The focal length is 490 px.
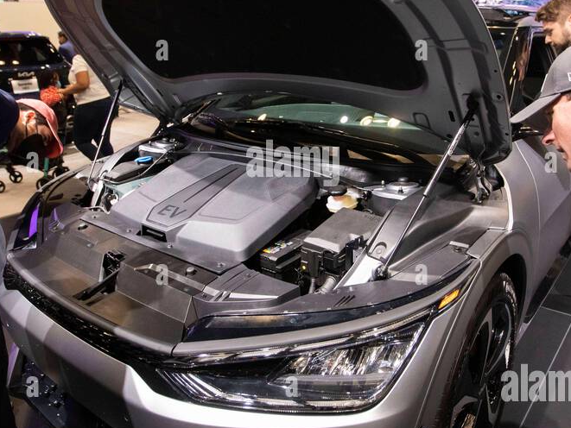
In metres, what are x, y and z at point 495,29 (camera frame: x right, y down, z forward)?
(1.02, -0.90, 2.37)

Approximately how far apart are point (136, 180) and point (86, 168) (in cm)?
45

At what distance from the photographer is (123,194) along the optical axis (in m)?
2.29

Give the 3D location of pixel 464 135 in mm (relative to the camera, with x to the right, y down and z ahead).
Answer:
(669, -297, 1832)

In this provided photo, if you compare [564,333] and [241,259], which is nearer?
[241,259]

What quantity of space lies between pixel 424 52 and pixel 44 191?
71.0 inches

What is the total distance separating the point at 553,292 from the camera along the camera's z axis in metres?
3.09

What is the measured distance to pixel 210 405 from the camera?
1.25 m

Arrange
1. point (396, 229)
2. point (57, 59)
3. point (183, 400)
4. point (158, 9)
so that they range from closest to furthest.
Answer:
point (183, 400), point (396, 229), point (158, 9), point (57, 59)

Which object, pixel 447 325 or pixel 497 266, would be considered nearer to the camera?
pixel 447 325

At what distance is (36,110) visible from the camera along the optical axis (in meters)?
1.87

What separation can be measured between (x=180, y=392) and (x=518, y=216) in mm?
1364

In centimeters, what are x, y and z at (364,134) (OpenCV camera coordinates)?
(35, -36, 219)

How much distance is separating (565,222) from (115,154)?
239cm

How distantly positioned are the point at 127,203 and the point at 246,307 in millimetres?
872

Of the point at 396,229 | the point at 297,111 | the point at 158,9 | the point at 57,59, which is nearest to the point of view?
the point at 396,229

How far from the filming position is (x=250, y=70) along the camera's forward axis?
2295 millimetres

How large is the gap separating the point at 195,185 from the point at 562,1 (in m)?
2.67

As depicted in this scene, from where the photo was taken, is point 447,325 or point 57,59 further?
point 57,59

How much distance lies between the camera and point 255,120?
2510mm

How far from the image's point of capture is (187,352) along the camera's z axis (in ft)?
4.27

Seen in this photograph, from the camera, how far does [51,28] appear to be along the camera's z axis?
11.2 metres

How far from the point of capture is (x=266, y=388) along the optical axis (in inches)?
49.8
